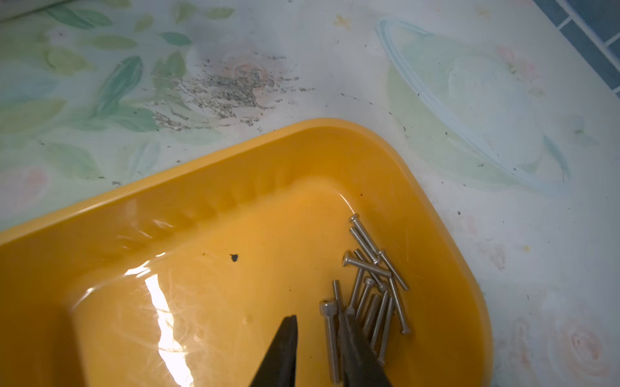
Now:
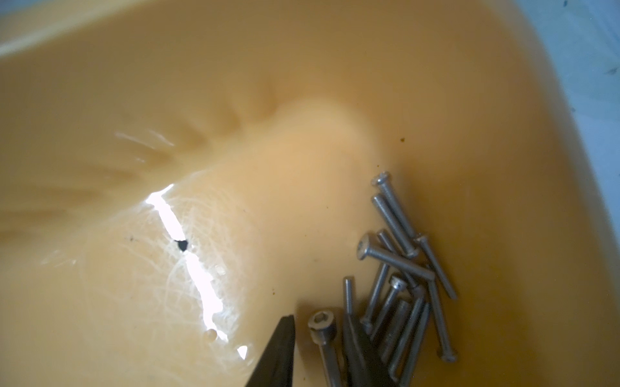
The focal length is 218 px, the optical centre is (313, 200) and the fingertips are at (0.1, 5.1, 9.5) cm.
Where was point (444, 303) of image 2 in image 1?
[401, 292]
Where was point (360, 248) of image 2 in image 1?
[343, 259]
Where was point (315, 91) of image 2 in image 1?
[312, 171]
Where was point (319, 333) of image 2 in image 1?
[324, 310]
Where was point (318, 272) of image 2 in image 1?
[318, 275]
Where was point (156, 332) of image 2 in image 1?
[211, 317]
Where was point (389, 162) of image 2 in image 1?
[357, 207]
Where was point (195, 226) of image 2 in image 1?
[243, 246]
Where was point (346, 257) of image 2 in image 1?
[335, 265]
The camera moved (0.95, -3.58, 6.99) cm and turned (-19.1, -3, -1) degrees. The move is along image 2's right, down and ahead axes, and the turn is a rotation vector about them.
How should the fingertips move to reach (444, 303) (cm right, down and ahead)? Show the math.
In image 1: (401, 292)
Lens distortion: small
With the camera's turn undone = (401, 292) rotated by (19.1, 3, 1) degrees = (406, 217)
Disparity in y = 217 - 303 = -86 px
Pixels from centre = 217 - 200 = 17 px
Depth = (focal length * move down - pixels from centre * move ahead) / disparity = (218 * (-3.58) - 17 * 6.99) / (-86) = (-780.44 - 118.83) / (-86) = -899.27 / (-86) = 10.5 cm
Right of the camera: about 6.3 cm
Down from the camera: about 4.6 cm
From the fingertips = (right, down, depth) - fingertips = (6.3, 4.6, 10.5) - (0.1, 5.1, 9.5) = (6.2, -0.5, 1.0) cm
Is that point where the fingertips would close? no
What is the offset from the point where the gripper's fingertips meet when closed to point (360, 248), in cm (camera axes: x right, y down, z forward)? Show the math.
In image 1: (343, 259)
Lens distortion: small
With the camera's turn undone = (343, 259) rotated by (19.1, 3, 1) degrees = (353, 186)
Disparity in y = 186 - 248 = -62 px
Pixels from centre = 186 - 200 = -14 px
Depth = (focal length * move down - pixels from centre * move ahead) / disparity = (218 * (-3.58) - (-14) * 6.99) / (-62) = (-780.44 - (-97.86)) / (-62) = -682.58 / (-62) = 11.0 cm
Right of the camera = (x - centre x) * depth / focal length = (360 - 313) * 11.0 / 218 = 2.4 cm
Down from the camera = (y - centre y) * depth / focal length = (248 - 200) * 11.0 / 218 = 2.4 cm
From the fingertips = (right, down, depth) - fingertips = (2.4, 2.4, 11.0) - (0.1, 5.1, 9.5) = (2.3, -2.7, 1.5) cm
Is that point where the fingertips would close? no
